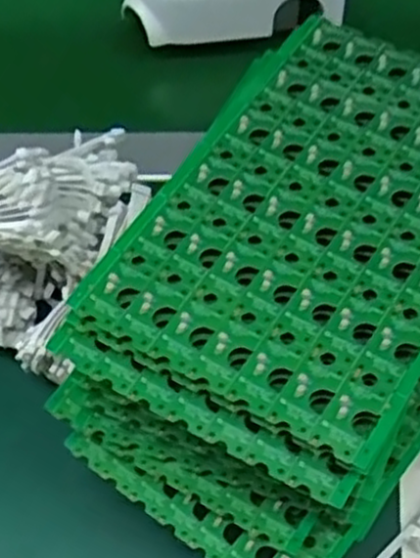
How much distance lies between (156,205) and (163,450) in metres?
0.10

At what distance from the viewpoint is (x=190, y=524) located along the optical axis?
0.959ft

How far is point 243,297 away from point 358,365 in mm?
49

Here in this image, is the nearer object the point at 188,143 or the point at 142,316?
the point at 142,316

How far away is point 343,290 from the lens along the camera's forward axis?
0.27 meters

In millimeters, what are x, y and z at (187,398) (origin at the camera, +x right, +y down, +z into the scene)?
(-8, 43, 262)

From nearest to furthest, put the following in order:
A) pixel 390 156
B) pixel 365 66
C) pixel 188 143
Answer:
pixel 390 156, pixel 365 66, pixel 188 143

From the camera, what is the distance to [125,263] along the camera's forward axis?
28.5 cm

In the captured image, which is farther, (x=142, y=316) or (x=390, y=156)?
(x=390, y=156)

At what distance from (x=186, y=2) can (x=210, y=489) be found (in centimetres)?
34.7

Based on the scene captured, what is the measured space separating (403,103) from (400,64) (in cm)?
2.5

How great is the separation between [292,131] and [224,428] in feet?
0.44

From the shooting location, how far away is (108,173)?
0.41 meters

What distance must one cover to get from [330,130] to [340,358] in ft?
0.35

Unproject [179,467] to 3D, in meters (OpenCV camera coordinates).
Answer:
(-0.012, 0.077, 0.296)

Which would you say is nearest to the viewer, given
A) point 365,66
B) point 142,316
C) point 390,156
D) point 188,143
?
point 142,316

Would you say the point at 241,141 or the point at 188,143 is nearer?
the point at 241,141

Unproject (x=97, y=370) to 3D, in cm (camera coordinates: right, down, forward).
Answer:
(-4.1, 3.4, 27.0)

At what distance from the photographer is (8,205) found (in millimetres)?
356

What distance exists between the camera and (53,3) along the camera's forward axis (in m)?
1.08

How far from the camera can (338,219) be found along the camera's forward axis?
29.4 cm

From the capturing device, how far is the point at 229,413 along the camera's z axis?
0.843 feet

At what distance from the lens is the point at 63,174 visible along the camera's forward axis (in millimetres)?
406
